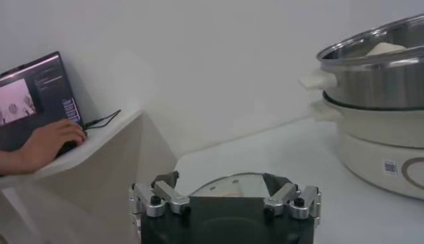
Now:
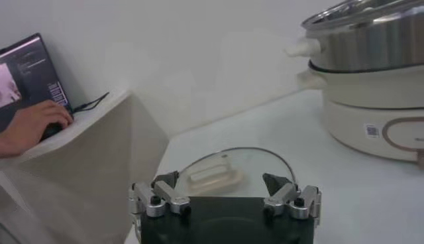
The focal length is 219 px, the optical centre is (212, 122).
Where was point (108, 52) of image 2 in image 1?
[122, 71]
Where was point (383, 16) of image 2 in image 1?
[400, 59]
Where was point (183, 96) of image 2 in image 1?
[193, 116]
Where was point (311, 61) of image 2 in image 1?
[325, 92]
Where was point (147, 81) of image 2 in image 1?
[159, 100]
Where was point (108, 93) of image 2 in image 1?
[120, 110]
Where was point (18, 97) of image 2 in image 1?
[33, 112]
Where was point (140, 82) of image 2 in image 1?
[152, 101]
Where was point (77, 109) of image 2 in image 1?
[88, 124]
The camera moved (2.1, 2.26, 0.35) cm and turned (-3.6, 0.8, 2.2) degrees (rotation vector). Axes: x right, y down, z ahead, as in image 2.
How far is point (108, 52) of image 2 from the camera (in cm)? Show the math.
In image 1: (122, 71)
Lens distortion: small
Without the rotation = (122, 71) rotated by (3.6, -0.8, -2.2) degrees = (115, 60)
Parallax in y = 60 - 52 = 8 px, too small to triangulate
Depth ≈ 65.1 cm
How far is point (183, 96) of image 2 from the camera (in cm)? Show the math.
In image 1: (193, 116)
Lens distortion: small
Without the rotation = (193, 116) rotated by (3.6, -0.8, -2.2) degrees = (189, 103)
Parallax in y = 103 - 96 = 7 px, too small to triangulate
Depth ≈ 69.5 cm
